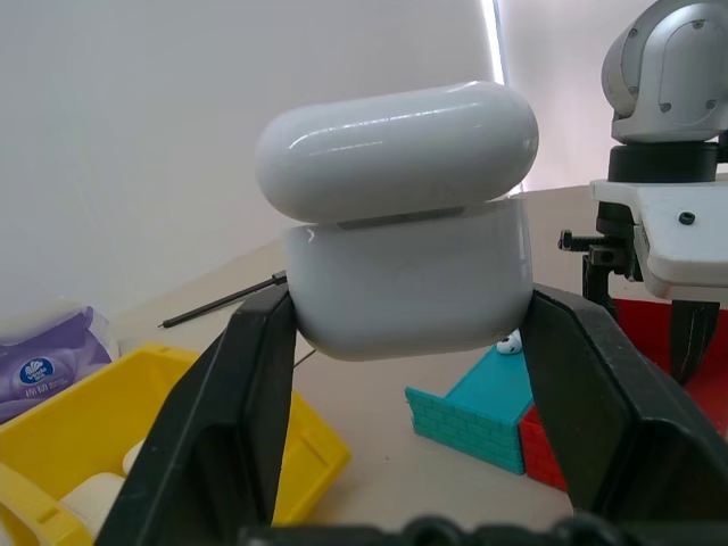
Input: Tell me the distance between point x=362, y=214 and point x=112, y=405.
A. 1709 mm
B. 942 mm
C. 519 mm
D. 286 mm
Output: D.
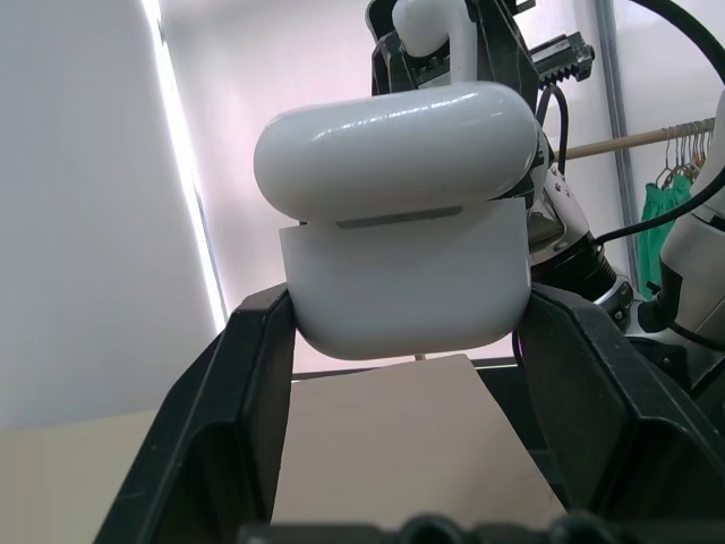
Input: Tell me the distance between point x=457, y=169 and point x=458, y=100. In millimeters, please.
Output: 11 mm
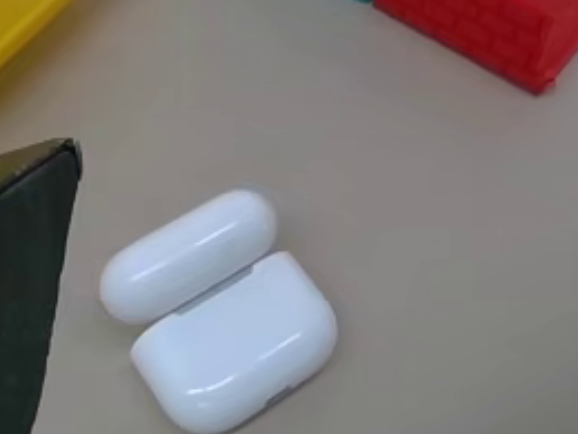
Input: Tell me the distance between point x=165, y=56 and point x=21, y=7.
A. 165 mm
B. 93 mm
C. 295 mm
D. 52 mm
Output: D.
